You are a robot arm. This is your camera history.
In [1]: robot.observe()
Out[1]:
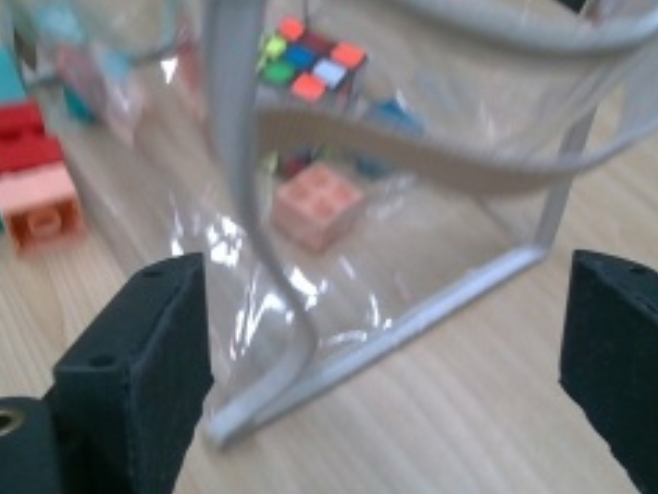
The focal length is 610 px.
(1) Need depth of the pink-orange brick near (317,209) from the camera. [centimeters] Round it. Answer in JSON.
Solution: {"result_cm": 29}
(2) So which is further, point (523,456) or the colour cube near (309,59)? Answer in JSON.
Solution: {"result": "colour cube near (309,59)"}
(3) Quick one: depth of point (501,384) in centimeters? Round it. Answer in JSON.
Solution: {"result_cm": 27}
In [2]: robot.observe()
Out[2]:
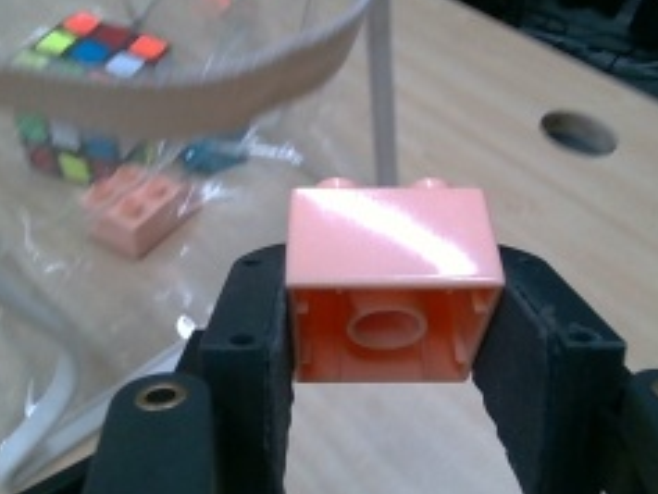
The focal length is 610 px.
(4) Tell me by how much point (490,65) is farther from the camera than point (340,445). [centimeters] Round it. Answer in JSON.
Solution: {"result_cm": 21}
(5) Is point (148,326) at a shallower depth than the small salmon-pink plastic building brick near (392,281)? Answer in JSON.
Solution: {"result": false}
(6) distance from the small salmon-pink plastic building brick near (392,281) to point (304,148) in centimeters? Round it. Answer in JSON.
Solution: {"result_cm": 27}
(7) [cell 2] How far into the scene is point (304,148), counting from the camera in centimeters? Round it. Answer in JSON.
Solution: {"result_cm": 34}
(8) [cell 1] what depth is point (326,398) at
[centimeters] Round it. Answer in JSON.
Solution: {"result_cm": 25}
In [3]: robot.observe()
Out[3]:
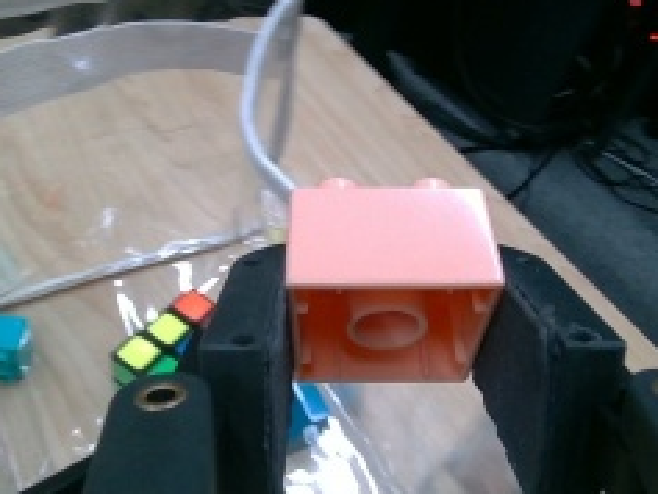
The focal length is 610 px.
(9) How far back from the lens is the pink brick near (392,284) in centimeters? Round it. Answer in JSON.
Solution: {"result_cm": 9}
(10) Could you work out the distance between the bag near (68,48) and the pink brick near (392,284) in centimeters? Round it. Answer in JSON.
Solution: {"result_cm": 22}
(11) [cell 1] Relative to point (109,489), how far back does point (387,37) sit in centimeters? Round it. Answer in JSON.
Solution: {"result_cm": 37}
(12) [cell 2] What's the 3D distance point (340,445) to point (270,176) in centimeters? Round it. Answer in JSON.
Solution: {"result_cm": 15}
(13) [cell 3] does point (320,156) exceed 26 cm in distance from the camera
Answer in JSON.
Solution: {"result": true}
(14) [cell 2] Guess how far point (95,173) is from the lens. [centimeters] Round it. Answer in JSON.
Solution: {"result_cm": 30}
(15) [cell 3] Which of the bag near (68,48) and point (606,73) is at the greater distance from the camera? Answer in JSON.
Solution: {"result": "point (606,73)"}
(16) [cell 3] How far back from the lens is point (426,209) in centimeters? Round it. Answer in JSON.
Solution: {"result_cm": 9}
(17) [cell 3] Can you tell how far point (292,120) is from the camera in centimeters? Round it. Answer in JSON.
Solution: {"result_cm": 54}
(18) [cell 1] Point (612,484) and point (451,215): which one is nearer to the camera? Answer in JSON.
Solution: {"result": "point (612,484)"}
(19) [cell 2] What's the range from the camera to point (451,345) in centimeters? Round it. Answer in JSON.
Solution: {"result_cm": 10}
